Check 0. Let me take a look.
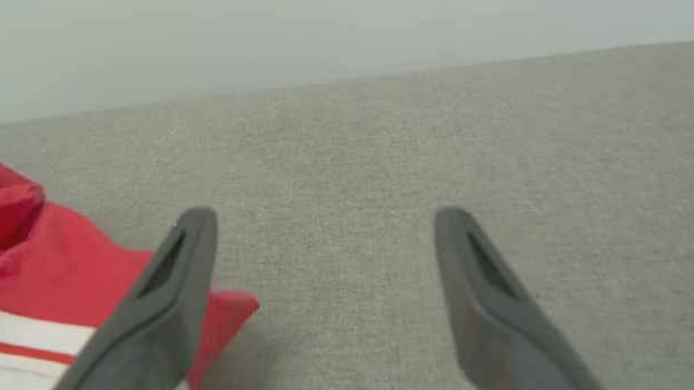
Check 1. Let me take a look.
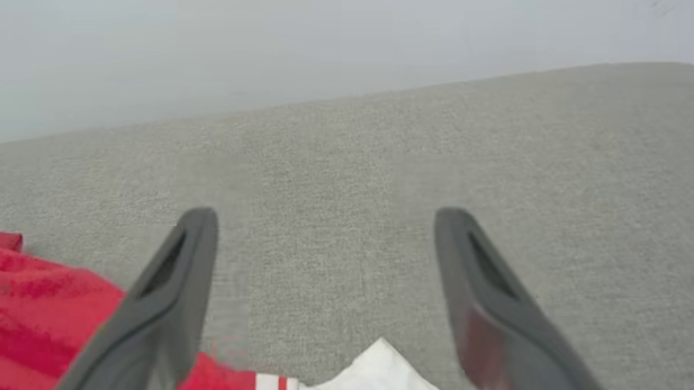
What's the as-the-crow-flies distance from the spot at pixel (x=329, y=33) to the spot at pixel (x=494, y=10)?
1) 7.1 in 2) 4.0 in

1)

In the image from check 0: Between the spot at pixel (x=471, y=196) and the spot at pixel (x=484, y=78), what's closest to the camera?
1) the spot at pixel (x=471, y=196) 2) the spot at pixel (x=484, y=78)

1)

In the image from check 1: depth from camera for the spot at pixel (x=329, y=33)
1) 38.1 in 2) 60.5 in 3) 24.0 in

3)

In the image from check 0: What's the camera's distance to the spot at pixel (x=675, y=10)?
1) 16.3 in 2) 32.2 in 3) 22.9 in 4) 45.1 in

3)

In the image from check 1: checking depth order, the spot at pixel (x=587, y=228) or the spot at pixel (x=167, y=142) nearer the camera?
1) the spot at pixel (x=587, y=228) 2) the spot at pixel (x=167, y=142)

1)

